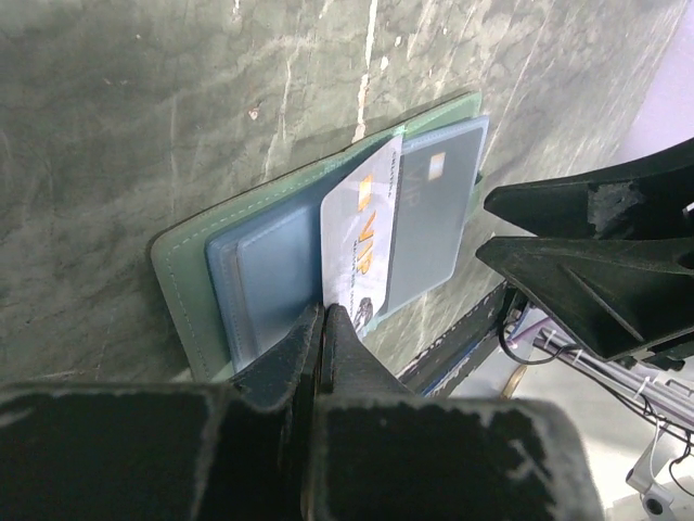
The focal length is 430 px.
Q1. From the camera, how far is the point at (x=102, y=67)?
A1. 3.1 in

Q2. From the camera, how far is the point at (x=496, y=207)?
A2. 9.0 in

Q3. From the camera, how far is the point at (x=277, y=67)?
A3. 4.3 in

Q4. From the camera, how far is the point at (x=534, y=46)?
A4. 8.7 in

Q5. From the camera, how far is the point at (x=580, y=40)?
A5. 10.7 in

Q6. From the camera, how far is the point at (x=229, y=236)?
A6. 4.4 in

